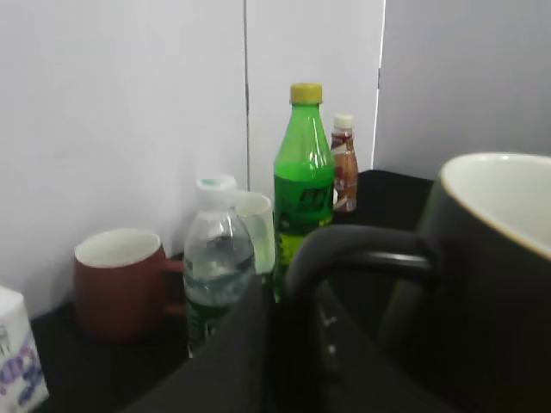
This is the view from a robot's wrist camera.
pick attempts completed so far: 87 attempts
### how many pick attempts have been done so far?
87 attempts have been completed so far.

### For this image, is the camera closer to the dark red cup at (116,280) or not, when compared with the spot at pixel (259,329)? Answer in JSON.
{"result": false}

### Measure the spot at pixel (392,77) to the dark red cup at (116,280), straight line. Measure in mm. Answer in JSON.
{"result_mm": 667}

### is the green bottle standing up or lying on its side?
it's standing upright.

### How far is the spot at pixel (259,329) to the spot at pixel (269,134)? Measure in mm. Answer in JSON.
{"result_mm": 601}

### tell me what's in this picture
a few bottles, some cups and a white box with a purple pattern sit on a dark surface in front of pale panels, with a big dark mug up close on the right.

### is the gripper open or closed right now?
can't tell from this view

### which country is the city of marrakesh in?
morocco

